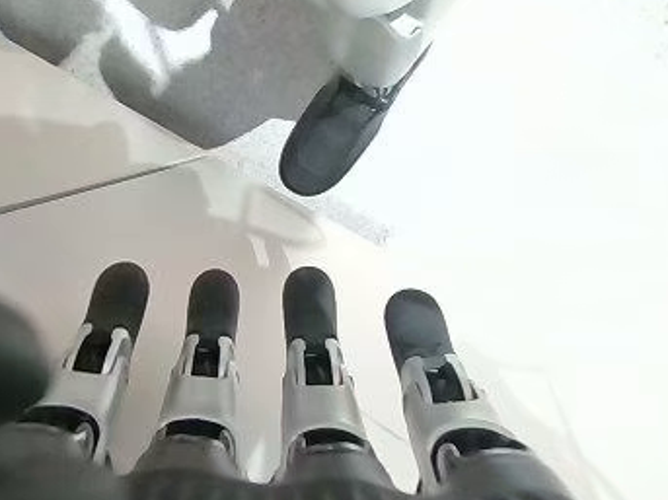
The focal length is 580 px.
Measured from the camera, the spot at (480, 179) is 59.6 cm away.
From where the picture was taken, the spot at (388, 92) is about 54.9 cm away.
The picture puts the spot at (195, 119) at a depth of 57.2 cm.
From where the picture was taken, the spot at (520, 290) is about 61.4 cm away.
The distance between the lens and the spot at (596, 300) is 61.8 cm.
The camera sees the spot at (552, 152) at a depth of 59.5 cm.
